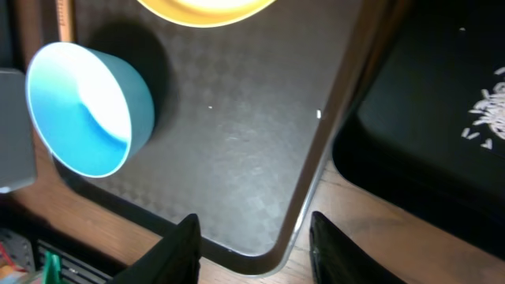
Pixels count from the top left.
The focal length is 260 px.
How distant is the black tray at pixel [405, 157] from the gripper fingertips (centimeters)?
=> 15.2
